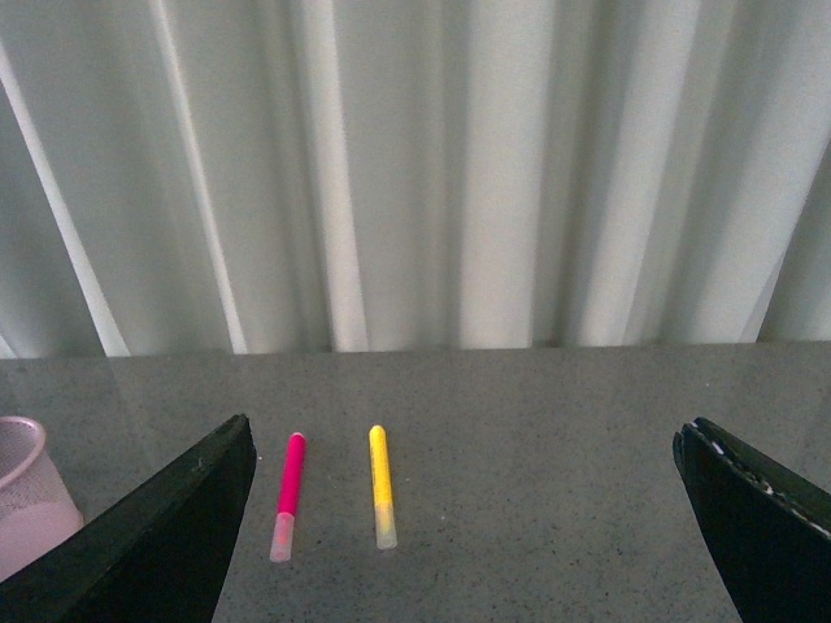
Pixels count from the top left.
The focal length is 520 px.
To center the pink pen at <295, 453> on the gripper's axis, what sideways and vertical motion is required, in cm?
left 12.3; down 28.6
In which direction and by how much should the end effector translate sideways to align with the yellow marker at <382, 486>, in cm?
left 3.8
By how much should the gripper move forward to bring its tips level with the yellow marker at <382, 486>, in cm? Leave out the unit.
24.3
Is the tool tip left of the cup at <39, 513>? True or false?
False.
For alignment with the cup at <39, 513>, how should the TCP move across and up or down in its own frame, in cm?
left 28.9; down 24.8
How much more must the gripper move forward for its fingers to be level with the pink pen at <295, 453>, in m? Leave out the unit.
0.282
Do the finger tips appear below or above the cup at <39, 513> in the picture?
Above.
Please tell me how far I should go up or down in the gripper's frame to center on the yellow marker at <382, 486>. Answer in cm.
down 28.5
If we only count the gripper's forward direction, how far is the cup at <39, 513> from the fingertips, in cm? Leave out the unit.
18.1
